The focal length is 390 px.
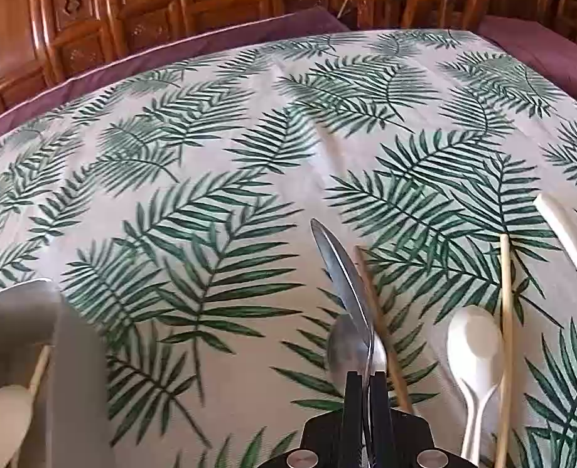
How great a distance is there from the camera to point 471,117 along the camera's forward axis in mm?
338

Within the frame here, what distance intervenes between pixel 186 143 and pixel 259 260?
168 millimetres

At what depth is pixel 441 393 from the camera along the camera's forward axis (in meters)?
0.164

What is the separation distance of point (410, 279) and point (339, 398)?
8.2cm

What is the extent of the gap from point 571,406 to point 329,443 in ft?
0.500

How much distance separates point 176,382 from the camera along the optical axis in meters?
0.187

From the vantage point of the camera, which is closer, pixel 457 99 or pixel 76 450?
pixel 76 450

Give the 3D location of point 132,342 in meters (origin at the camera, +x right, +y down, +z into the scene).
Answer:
(-0.094, 0.059, 0.207)

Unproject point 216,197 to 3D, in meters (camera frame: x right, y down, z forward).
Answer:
(-0.054, -0.027, 0.284)

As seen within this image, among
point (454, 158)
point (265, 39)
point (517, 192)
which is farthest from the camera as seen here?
point (265, 39)

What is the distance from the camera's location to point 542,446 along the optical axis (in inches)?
5.25

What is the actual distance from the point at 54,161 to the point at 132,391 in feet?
1.034

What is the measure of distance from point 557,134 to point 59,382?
1.464 ft

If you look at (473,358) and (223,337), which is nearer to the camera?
(473,358)

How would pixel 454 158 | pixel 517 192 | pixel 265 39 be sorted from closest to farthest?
1. pixel 517 192
2. pixel 454 158
3. pixel 265 39

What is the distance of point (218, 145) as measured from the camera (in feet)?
1.102

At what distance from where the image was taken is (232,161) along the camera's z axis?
0.314 m

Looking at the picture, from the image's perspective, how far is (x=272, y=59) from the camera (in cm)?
47.4

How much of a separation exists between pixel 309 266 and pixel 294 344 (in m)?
0.052

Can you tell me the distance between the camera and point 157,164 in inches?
12.98

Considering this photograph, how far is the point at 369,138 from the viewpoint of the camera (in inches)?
12.50

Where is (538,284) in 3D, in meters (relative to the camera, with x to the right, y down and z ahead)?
(0.151, 0.028, 0.198)

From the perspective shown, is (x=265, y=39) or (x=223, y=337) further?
(x=265, y=39)
